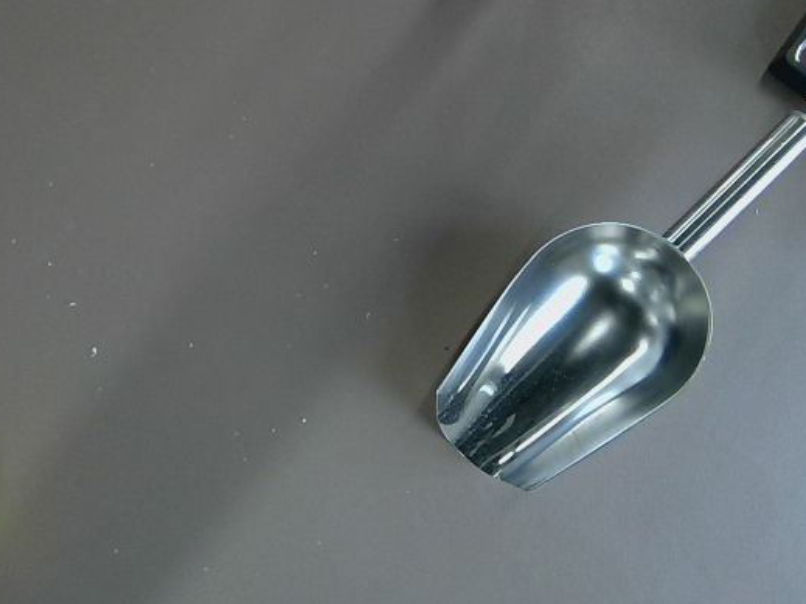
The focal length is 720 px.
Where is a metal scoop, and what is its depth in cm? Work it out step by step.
Pixel: (575, 350)
Opposite edges: (578, 227), (705, 353)
Size in the image = √((705 - 578)² + (353 - 227)²) = 179 px
Actual size ≈ 8.6 cm
Distance = focal length · actual size / size in the image = 720 · 8.6 / 179 = 34.6 cm
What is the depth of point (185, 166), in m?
0.384
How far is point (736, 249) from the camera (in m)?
0.399
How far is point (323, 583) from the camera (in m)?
0.362
